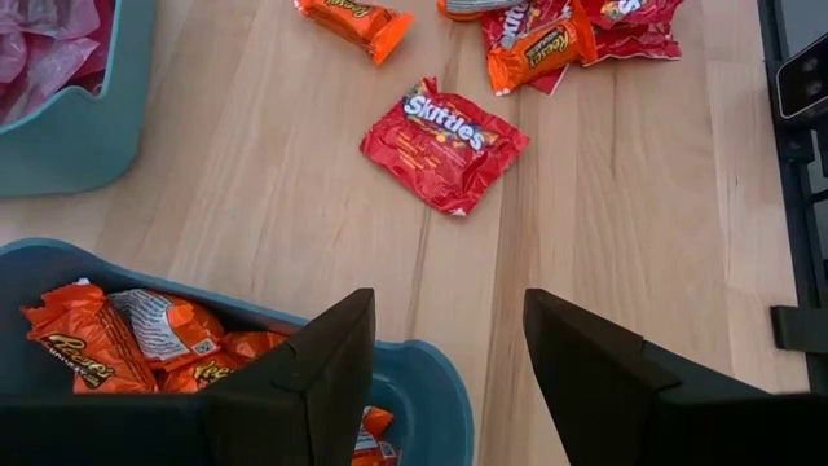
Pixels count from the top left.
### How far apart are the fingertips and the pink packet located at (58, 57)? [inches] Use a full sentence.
The distance from the fingertips to the pink packet located at (58, 57) is 11.5 inches.

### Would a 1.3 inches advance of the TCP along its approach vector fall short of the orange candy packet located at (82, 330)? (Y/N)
Y

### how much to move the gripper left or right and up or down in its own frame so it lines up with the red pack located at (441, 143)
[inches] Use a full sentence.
To line the gripper up with the red pack located at (441, 143) in its own frame, it should move 0.2 inches to the right and 0.8 inches up.

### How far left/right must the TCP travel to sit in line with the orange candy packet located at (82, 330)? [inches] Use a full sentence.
Laterally, the orange candy packet located at (82, 330) lies away from the gripper tips by 6.3 inches to the left.

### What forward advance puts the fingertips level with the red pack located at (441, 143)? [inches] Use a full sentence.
Depth-wise, along the approach, the red pack located at (441, 143) lies in front of the fingers by 6.7 inches.

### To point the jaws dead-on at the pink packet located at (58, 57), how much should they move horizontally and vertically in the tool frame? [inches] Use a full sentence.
The in-plane displacement from the gripper axis to the pink packet located at (58, 57) amounts to 8.9 inches to the left and 2.8 inches up.

